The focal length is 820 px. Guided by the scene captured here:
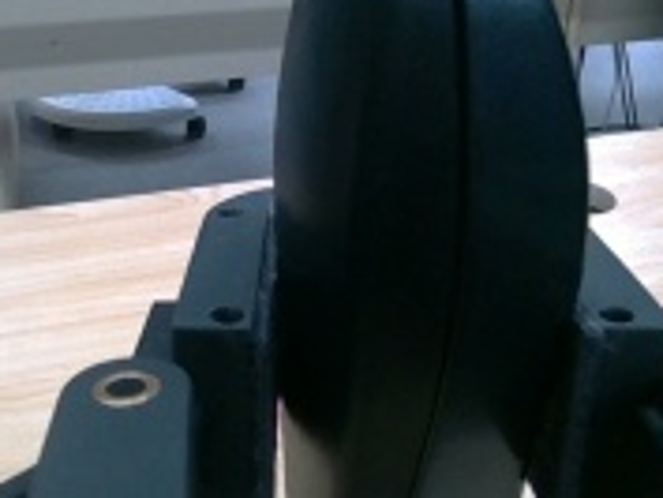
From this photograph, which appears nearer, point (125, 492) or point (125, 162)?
point (125, 492)

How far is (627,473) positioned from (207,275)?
47 millimetres

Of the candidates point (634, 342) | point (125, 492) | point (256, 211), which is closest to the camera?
point (125, 492)

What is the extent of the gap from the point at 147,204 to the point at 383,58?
487 mm

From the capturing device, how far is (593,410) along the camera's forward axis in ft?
0.26

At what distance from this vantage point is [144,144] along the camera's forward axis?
78.94 inches

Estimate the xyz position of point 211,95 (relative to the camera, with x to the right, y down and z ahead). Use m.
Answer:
(-0.339, -0.434, 2.266)

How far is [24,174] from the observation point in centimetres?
184.9

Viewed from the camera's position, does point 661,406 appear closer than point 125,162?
Yes

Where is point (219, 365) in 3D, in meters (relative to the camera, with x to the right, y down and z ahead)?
(-0.011, 0.011, 0.077)

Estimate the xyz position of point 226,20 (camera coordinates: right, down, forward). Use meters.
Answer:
(-0.200, -0.434, 1.520)

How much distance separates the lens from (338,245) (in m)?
0.08

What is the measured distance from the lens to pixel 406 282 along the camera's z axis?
76 mm

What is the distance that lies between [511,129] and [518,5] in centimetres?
1.1

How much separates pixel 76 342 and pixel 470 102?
0.38 metres

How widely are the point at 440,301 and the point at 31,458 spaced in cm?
31.9

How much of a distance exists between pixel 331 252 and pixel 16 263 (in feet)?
1.43

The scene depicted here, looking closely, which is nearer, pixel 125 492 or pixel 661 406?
pixel 125 492

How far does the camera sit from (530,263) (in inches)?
3.02

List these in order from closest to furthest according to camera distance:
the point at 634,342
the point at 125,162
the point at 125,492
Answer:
the point at 125,492, the point at 634,342, the point at 125,162

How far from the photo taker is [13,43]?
1.39 meters

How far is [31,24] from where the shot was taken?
4.527 feet

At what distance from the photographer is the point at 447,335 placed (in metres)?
0.08
